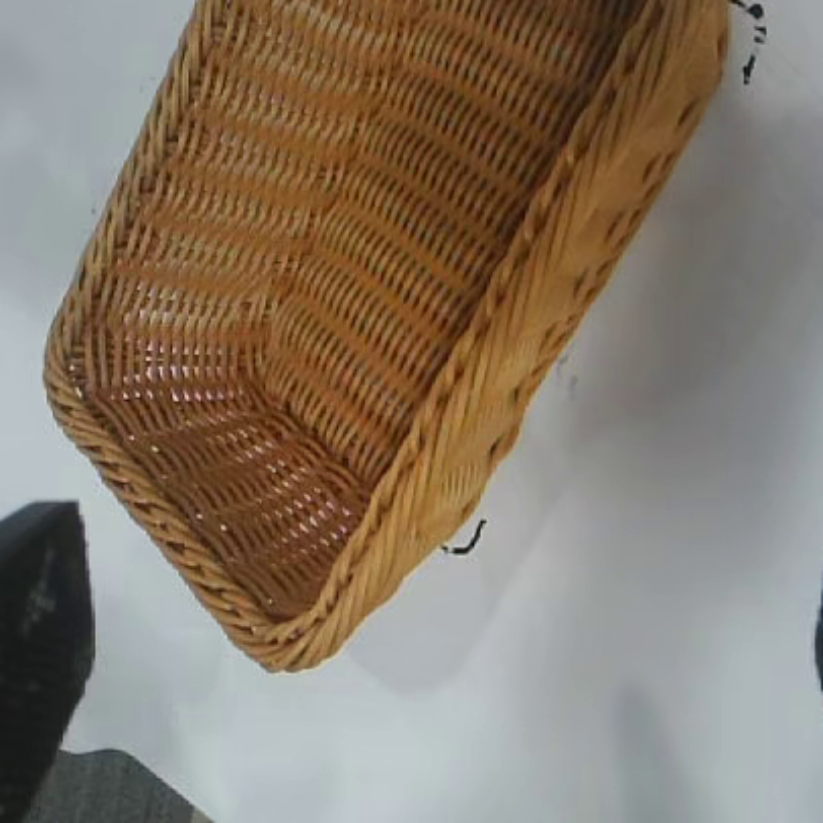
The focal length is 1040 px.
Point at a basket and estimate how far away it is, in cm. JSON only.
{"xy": [440, 82], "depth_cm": 40.6}
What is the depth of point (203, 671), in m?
0.45
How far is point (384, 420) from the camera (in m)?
0.40
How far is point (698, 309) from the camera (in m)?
0.34
